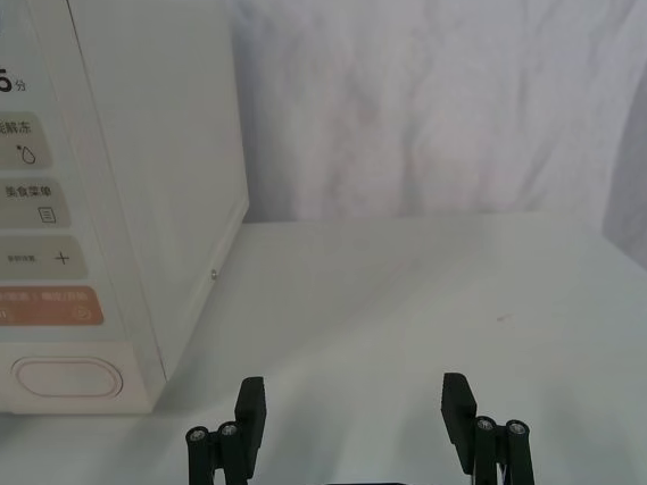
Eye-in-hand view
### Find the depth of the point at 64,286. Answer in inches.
8.4

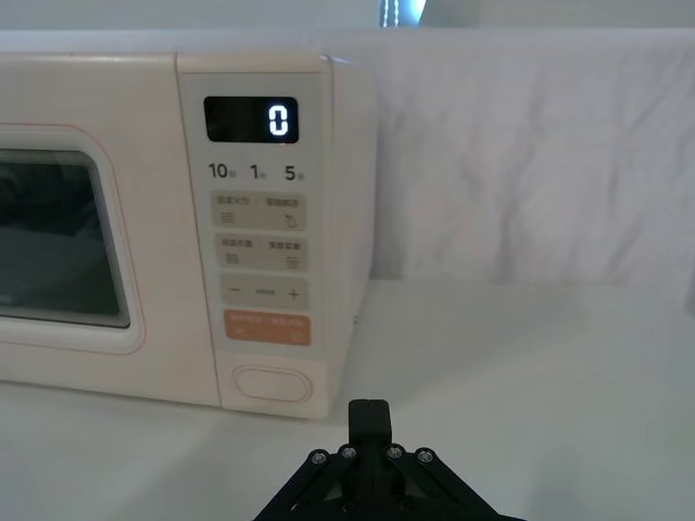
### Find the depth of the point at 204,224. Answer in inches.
10.3

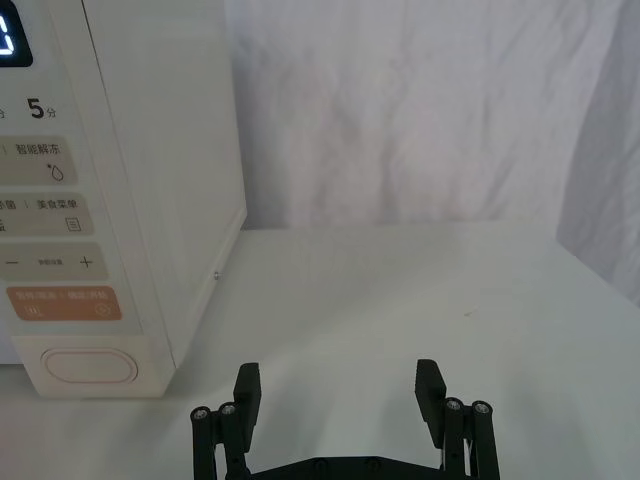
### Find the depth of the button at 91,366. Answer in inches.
9.5

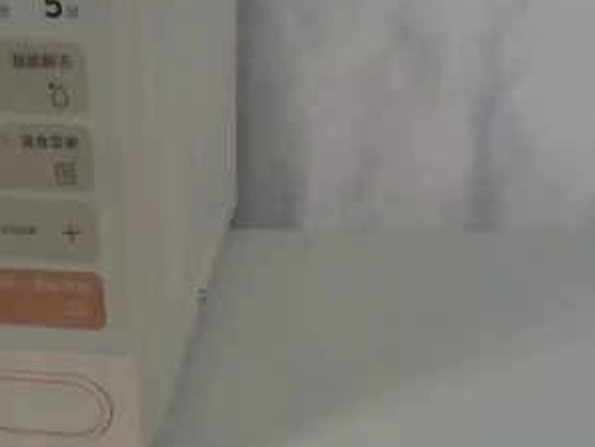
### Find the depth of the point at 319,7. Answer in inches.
22.6

